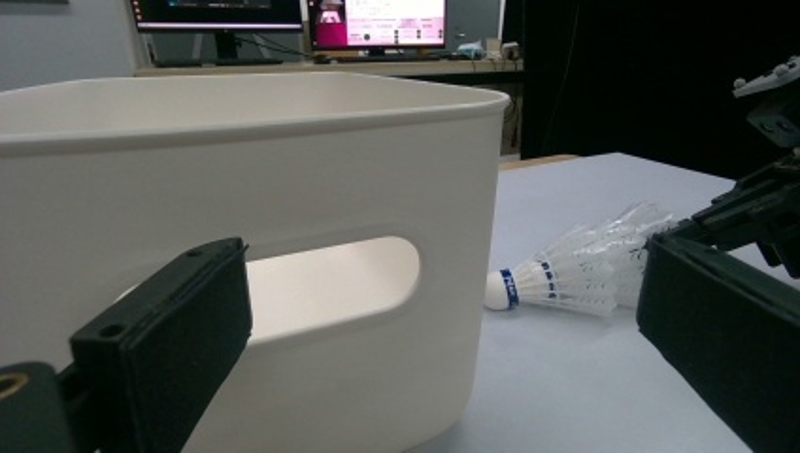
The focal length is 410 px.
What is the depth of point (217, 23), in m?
1.494
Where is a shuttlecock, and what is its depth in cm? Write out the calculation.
Pixel: (576, 274)
Edges: (569, 232), (600, 315)
Size in the image = √((600 - 569)² + (315 - 232)²) = 89 px
Physical size ≈ 5.8 cm
Depth = focal length × physical size / size in the image = 410 × 5.8 / 89 = 26.7 cm
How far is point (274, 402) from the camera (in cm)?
13.1
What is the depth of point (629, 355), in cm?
23.5
